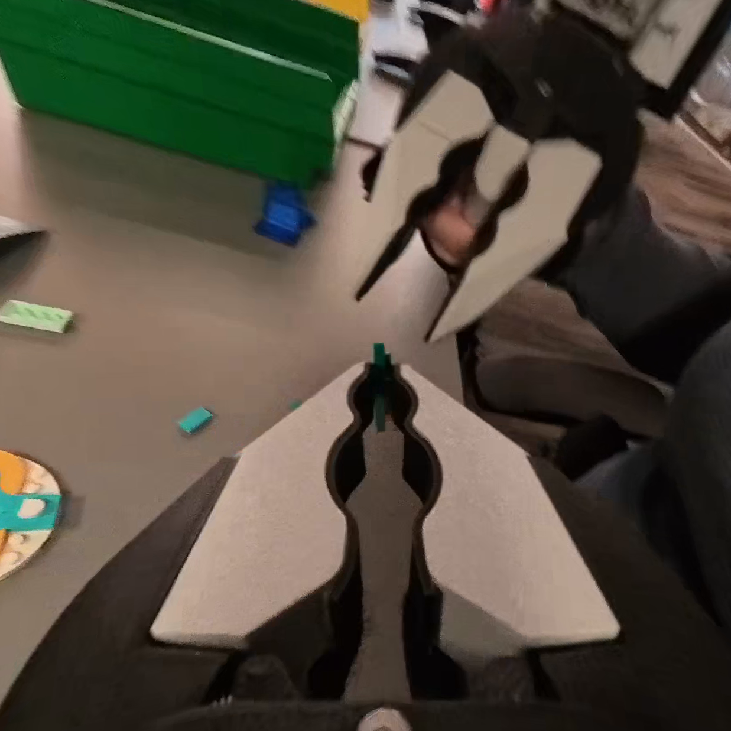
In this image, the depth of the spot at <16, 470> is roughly 22 cm.
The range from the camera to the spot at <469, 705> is 5 cm.
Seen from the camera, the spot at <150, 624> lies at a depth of 6 cm.
